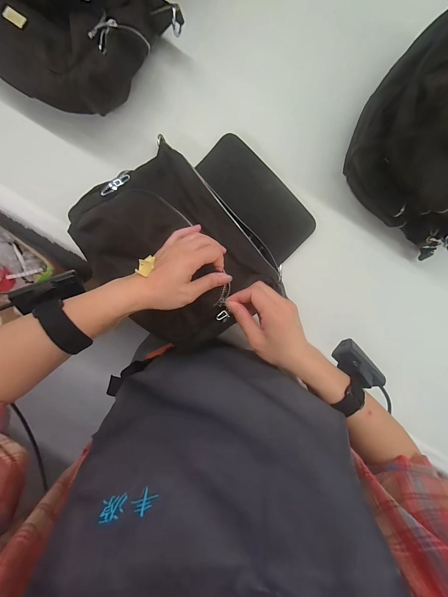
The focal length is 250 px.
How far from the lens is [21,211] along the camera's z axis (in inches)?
17.31

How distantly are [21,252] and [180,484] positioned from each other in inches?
28.86

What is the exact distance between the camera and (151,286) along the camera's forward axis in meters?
0.276

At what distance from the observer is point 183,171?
0.396m

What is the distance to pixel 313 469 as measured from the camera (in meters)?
0.213

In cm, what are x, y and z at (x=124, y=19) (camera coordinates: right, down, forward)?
(-14.1, -39.4, 34.9)

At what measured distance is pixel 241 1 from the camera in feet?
1.690

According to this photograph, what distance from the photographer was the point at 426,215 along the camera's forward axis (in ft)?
1.281

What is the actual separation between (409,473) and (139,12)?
684 mm

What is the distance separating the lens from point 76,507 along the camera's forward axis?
177 mm

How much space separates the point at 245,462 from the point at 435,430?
0.581 meters

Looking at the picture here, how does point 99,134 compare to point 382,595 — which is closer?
point 382,595

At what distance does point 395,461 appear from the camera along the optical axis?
11.21 inches

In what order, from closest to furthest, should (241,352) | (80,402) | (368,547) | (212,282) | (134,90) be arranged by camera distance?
1. (368,547)
2. (212,282)
3. (241,352)
4. (134,90)
5. (80,402)

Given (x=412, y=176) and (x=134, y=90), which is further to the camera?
(x=134, y=90)

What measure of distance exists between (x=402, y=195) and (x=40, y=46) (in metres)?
0.561

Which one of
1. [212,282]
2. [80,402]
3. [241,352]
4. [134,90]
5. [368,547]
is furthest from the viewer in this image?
[80,402]

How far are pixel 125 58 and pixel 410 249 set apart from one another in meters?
0.556

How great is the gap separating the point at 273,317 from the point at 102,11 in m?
0.489

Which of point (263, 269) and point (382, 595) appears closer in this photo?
point (382, 595)

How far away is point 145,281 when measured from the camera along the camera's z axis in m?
0.277

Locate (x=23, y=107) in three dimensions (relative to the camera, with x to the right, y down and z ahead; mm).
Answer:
(-350, -333, 430)

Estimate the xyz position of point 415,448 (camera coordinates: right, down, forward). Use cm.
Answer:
(23.3, 18.3, 30.1)
